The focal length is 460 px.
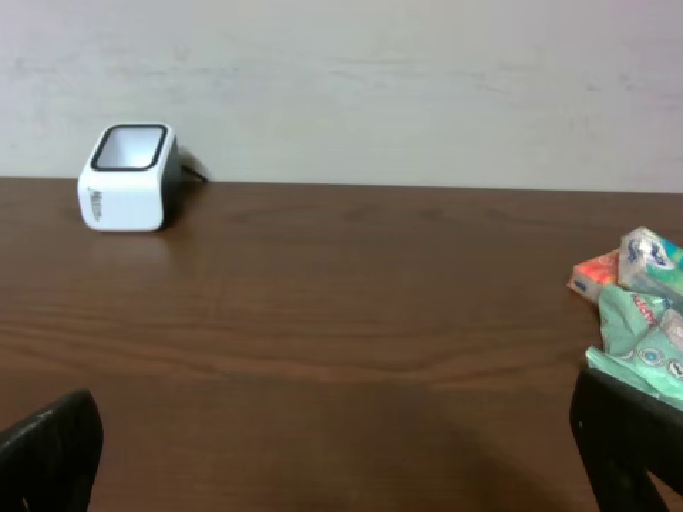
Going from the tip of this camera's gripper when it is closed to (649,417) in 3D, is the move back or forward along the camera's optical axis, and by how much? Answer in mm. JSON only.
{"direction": "back", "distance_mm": 20}

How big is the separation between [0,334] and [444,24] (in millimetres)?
516

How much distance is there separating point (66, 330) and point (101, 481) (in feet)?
0.49

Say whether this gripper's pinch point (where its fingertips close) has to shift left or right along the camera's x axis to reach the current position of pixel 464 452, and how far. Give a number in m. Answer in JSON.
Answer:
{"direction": "right", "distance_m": 0.075}

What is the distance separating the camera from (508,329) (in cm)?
36.5

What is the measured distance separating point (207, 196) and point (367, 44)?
0.852ft

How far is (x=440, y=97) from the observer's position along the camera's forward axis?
54.5 centimetres

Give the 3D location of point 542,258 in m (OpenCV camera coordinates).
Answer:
(0.195, 0.002, 0.455)

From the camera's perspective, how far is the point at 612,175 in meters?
0.59

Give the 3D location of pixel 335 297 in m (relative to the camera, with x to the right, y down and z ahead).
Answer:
(-0.006, 0.036, 0.395)

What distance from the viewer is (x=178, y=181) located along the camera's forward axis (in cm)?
55.2

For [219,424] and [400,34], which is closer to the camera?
[219,424]

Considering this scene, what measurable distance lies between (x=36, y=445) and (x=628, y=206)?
2.058 feet

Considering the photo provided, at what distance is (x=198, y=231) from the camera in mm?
489

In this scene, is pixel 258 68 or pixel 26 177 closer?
pixel 258 68

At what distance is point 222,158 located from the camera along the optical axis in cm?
59.2

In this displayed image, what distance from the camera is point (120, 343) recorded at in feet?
1.12

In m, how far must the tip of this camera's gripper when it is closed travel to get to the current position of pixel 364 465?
0.19

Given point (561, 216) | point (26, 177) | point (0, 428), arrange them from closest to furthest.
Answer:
point (0, 428) < point (561, 216) < point (26, 177)

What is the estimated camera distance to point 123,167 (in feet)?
1.55

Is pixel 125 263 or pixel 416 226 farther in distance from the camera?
pixel 416 226

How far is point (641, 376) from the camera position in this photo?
0.28 m

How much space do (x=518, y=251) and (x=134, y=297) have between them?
36.4 centimetres

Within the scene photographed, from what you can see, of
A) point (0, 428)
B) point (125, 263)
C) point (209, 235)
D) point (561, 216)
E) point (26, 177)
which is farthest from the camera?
point (26, 177)

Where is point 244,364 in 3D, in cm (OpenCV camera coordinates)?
(-6.9, 7.7, 32.6)

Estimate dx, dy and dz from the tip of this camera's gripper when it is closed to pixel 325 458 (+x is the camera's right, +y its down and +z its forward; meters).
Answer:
(-0.006, 0.082, 0.170)

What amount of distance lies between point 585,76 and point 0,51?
68.6 cm
